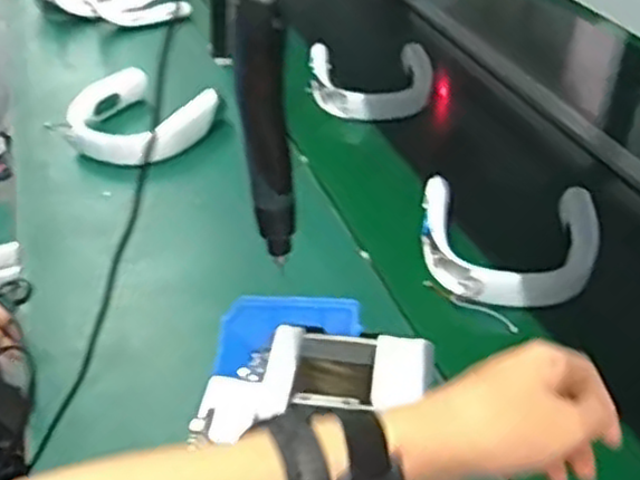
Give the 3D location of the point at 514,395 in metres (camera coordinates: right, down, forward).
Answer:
(0.106, 0.086, 0.435)

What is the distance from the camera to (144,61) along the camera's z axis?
160.8 cm

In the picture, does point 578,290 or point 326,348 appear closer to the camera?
point 326,348

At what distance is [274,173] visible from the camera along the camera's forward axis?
581 mm

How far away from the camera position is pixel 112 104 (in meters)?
1.260

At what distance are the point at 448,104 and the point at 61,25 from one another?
130.0 cm

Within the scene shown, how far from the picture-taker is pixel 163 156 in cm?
116.3

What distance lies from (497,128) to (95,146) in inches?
60.32

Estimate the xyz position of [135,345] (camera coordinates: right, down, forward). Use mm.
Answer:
(-188, 108, 800)

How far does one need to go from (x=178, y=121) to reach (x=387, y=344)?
663mm

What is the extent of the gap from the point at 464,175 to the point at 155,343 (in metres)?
1.767

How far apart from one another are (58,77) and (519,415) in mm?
1341

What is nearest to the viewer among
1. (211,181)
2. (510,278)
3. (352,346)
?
(352,346)

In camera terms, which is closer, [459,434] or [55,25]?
[459,434]

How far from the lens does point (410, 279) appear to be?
1309 millimetres

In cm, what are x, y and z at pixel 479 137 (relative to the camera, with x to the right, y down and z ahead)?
(48.6, -31.0, 245.2)

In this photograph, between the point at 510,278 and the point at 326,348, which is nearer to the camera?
the point at 326,348

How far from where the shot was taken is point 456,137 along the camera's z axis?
2518 mm

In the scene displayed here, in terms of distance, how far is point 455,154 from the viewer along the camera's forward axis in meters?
2.485

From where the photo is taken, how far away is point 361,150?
134.5 cm

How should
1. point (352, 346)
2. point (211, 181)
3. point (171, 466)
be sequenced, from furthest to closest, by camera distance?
point (211, 181) → point (352, 346) → point (171, 466)

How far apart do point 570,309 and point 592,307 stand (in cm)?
2.6

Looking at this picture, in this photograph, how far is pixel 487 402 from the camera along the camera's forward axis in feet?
1.410
